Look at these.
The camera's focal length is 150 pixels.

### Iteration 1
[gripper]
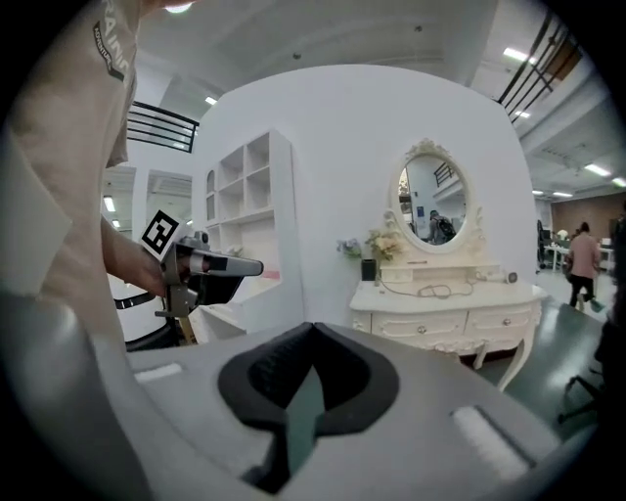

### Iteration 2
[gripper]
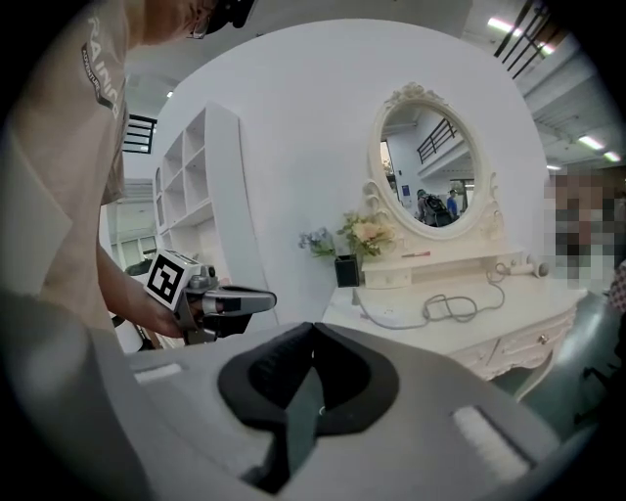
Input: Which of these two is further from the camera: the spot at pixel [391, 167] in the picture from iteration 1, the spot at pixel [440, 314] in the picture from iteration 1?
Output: spot at pixel [391, 167] in the picture from iteration 1
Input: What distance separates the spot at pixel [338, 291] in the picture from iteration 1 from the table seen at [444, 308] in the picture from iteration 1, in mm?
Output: 775
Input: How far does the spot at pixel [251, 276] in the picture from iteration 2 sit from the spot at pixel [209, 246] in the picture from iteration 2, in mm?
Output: 563
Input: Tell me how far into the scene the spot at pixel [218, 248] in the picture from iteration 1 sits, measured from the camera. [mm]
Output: 1498
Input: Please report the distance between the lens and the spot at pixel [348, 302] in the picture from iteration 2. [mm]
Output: 514
